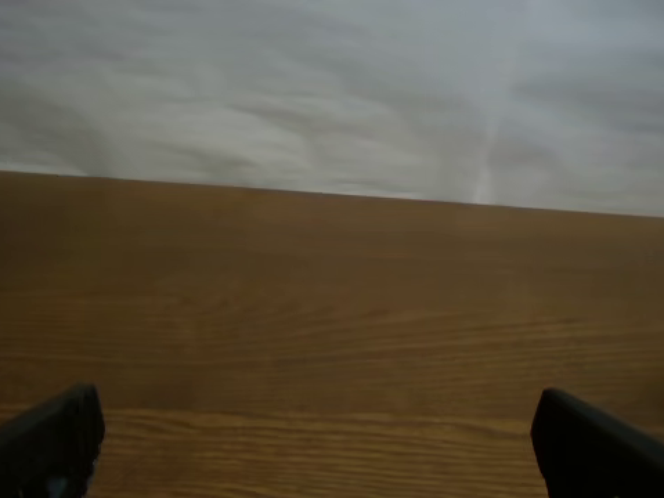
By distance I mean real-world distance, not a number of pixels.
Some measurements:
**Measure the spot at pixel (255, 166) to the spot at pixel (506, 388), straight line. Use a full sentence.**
A straight line from the spot at pixel (255, 166) to the spot at pixel (506, 388) would be 43.0 centimetres long.

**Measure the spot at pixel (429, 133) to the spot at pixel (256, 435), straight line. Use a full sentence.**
A straight line from the spot at pixel (429, 133) to the spot at pixel (256, 435) would be 46.4 centimetres long.

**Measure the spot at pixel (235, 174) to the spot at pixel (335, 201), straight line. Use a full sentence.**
A straight line from the spot at pixel (235, 174) to the spot at pixel (335, 201) would be 14.6 centimetres long.

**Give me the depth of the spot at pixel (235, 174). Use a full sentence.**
Looking through the camera, the spot at pixel (235, 174) is about 63.2 centimetres away.

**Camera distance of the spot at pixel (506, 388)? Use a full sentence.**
The camera depth at the spot at pixel (506, 388) is 35.3 centimetres.

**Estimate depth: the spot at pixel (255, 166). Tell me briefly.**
The spot at pixel (255, 166) sits 62.8 centimetres from the camera.

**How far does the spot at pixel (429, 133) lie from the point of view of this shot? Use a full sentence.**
By my estimate, the spot at pixel (429, 133) is 61.7 centimetres from the camera.

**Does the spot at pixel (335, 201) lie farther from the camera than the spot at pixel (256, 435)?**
yes

